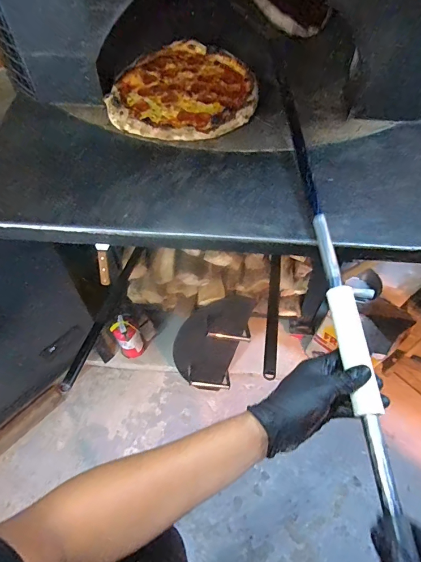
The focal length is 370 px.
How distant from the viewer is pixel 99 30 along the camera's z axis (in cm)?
60.6

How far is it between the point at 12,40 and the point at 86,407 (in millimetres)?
1316

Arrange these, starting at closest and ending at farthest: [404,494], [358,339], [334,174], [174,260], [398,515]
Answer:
[398,515], [358,339], [334,174], [174,260], [404,494]

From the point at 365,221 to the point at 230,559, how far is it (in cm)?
125.8

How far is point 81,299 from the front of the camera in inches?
49.41

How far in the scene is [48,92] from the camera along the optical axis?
682 millimetres

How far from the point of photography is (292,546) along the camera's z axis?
1301 millimetres

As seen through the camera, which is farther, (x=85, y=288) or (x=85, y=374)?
(x=85, y=374)

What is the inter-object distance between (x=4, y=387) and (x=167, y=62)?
1070 millimetres

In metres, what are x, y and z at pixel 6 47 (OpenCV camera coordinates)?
(-0.357, -0.407, 0.656)

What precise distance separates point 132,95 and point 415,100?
0.503 m

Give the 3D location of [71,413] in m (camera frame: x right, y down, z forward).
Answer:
(-0.568, 0.540, 1.526)

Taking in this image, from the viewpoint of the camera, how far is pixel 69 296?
48.09 inches

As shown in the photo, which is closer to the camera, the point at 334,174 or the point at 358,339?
the point at 358,339

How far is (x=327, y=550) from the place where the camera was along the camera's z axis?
1291 mm

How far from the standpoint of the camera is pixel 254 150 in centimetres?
65.2

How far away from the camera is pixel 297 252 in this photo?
54.9 cm

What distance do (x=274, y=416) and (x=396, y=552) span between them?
0.516 feet

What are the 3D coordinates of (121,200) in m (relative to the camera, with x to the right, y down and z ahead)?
(-0.137, -0.124, 0.575)

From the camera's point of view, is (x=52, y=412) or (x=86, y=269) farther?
(x=52, y=412)

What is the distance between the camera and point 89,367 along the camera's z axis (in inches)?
64.14

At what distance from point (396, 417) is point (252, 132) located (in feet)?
4.680

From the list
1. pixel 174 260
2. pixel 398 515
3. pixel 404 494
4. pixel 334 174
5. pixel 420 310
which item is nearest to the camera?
pixel 398 515
